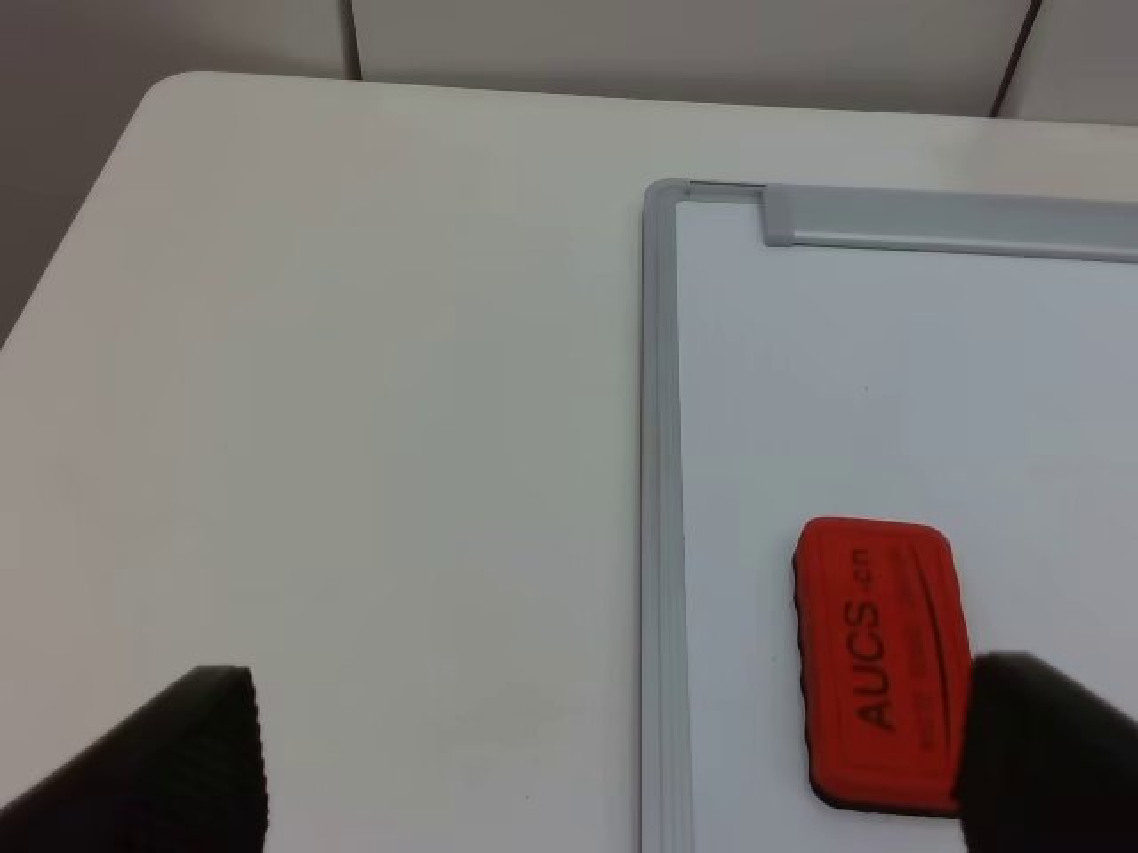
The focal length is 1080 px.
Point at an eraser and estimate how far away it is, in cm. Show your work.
Location: (881, 661)
Opposite edges: (877, 522), (892, 813)
Span in the image = √((892 - 877)² + (813 - 522)²) = 291 px
Physical span ≈ 11.0 cm
Depth = focal length · physical span / span in the image = 1080 · 11.0 / 291 = 40.8 cm
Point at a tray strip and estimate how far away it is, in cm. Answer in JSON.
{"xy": [943, 219], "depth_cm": 57.3}
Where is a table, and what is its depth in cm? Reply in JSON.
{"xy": [356, 393], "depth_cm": 48.8}
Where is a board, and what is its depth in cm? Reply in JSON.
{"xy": [836, 393], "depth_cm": 49.6}
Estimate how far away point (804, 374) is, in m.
0.504
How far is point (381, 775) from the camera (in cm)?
37.4
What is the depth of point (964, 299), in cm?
53.9
